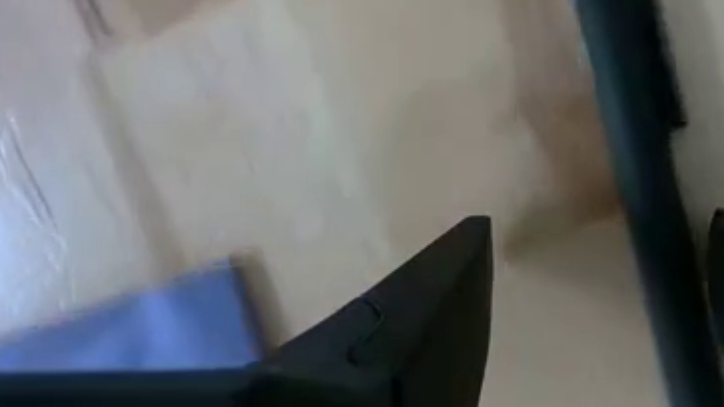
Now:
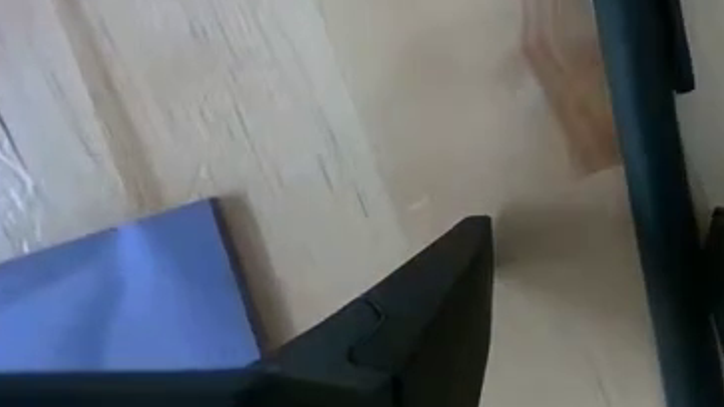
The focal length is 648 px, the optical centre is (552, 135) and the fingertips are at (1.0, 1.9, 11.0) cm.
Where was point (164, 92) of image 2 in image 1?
[183, 160]
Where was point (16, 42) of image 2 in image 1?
[50, 118]
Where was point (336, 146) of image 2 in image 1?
[342, 204]
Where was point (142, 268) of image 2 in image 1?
[167, 325]
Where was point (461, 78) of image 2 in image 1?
[458, 133]
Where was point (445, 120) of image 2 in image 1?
[445, 174]
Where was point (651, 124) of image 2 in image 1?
[645, 157]
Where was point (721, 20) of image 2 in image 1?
[710, 57]
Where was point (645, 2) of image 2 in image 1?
[631, 50]
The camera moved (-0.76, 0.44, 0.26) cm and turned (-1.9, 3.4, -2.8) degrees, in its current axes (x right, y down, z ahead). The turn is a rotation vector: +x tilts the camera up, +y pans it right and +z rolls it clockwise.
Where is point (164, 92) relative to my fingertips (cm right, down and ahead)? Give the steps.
In image 1: (183, 160)
Lens distortion: small
Corrected for the turn = (183, 160) rotated by (1.9, -3.4, 2.8) degrees = (130, 119)
Parallax in x = 130 - 164 = -34 px
Pixels from centre = 130 - 552 = -422 px
Depth = (focal length * move right - pixels from centre * move ahead) / parallax = (648 * (-0.76) - (-422) * 0.26) / (-34) = (-492.48 - (-109.72)) / (-34) = -382.76 / (-34) = 11.3 cm
Right of the camera = (x - centre x) * depth / focal length = (164 - 552) * 11.3 / 648 = -6.8 cm
Down from the camera = (y - centre y) * depth / focal length = (92 - 135) * 11.3 / 648 = -0.7 cm
From the fingertips = (right, down, depth) - fingertips = (-6.8, -0.7, 11.3) - (1.0, 1.9, 11.0) = (-7.8, -2.6, 0.3) cm
Between the fingers? no
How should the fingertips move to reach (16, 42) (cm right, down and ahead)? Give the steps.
In image 1: (50, 118)
Lens distortion: small
Corrected for the turn = (50, 118) rotated by (1.9, -3.4, 2.8) degrees = (-14, 68)
Parallax in x = -14 - 16 = -30 px
Pixels from centre = -14 - 552 = -566 px
Depth = (focal length * move right - pixels from centre * move ahead) / parallax = (648 * (-0.76) - (-566) * 0.26) / (-30) = (-492.48 - (-147.16)) / (-30) = -345.32 / (-30) = 11.5 cm
Right of the camera ≈ -9.7 cm
Down from the camera ≈ -1.7 cm
From the fingertips = (right, down, depth) - fingertips = (-9.7, -1.7, 11.5) - (1.0, 1.9, 11.0) = (-10.7, -3.6, 0.5) cm
Between the fingers? no
